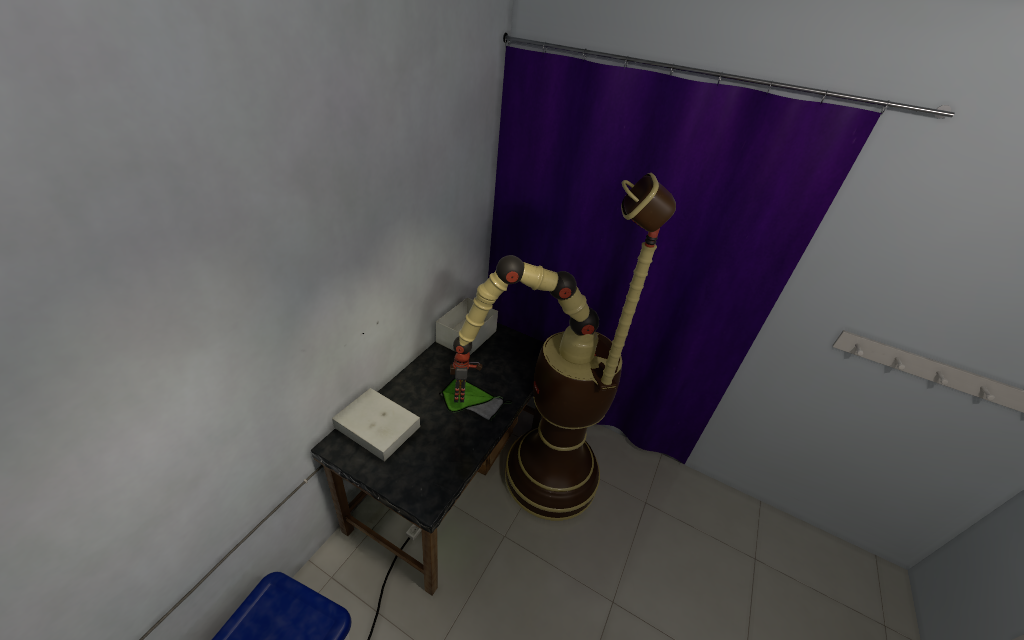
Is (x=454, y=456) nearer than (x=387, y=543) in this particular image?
Yes

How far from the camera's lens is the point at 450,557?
2.208 meters

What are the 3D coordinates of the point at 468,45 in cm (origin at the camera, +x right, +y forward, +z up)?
(-17.6, 177.7, 110.8)

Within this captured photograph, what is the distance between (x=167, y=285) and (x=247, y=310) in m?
0.243

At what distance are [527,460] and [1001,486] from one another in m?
2.138

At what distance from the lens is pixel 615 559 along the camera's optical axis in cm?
228.0

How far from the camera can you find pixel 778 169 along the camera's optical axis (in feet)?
5.613

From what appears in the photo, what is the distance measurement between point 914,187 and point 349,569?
2.849 meters

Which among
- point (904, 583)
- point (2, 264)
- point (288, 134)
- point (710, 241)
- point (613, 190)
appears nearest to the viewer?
point (2, 264)

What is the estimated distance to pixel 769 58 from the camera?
5.285ft

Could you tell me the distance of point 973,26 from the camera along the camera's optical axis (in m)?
1.343

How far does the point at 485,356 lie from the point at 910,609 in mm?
2509

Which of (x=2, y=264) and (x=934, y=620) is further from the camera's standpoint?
(x=934, y=620)

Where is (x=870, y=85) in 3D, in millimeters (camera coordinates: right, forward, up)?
(1236, 1517, 808)

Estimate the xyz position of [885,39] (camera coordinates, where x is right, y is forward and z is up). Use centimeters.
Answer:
(122.7, 144.6, 92.2)

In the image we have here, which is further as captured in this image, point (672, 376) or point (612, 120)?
point (672, 376)

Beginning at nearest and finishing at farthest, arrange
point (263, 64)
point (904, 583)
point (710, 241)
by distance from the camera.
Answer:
point (263, 64), point (710, 241), point (904, 583)

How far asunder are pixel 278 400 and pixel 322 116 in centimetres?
97.0

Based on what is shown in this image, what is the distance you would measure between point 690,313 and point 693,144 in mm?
790

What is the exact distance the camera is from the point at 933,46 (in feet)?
4.601

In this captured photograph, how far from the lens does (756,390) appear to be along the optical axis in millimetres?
2294

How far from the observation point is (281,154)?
4.064 feet

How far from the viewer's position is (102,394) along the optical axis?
1.060 metres
